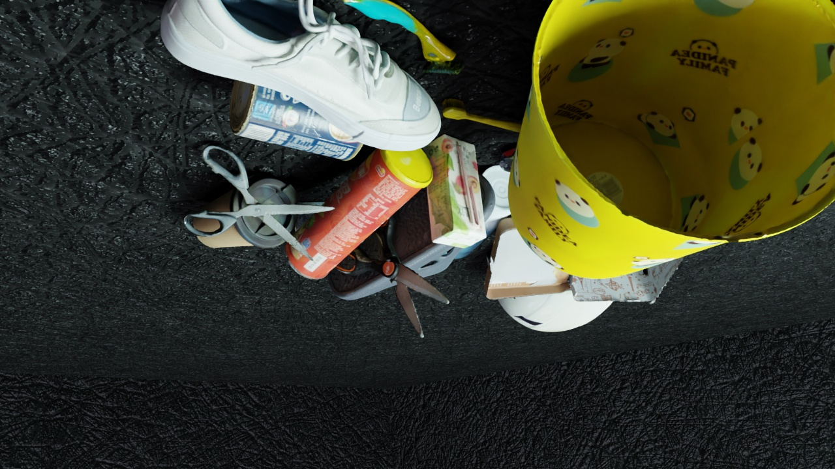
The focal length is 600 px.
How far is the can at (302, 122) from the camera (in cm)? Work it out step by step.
Edge pixels: (229, 112), (362, 145)
Actual size across the view ≈ 12.4 cm
Apparent size = sqrt((362 - 229)^2 + (145 - 112)^2) = 137 px
Distance from the camera = focal length * actual size / apparent size = 600 * 12.4 / 137 = 54.3 cm
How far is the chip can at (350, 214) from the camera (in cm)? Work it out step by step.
Edge pixels: (291, 265), (422, 149)
Actual size across the view ≈ 21.0 cm
Apparent size = sqrt((422 - 291)^2 + (265 - 149)^2) = 175 px
Distance from the camera = focal length * actual size / apparent size = 600 * 21.0 / 175 = 72.0 cm
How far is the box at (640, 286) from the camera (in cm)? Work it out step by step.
Edge pixels: (489, 258), (658, 297)
Actual size across the view ≈ 24.5 cm
Apparent size = sqrt((658 - 489)^2 + (297 - 258)^2) = 173 px
Distance from the camera = focal length * actual size / apparent size = 600 * 24.5 / 173 = 85.0 cm
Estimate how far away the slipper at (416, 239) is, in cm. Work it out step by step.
Edge pixels: (346, 300), (481, 175)
Actual size across the view ≈ 24.4 cm
Apparent size = sqrt((481 - 346)^2 + (300 - 175)^2) = 184 px
Distance from the camera = focal length * actual size / apparent size = 600 * 24.4 / 184 = 79.6 cm
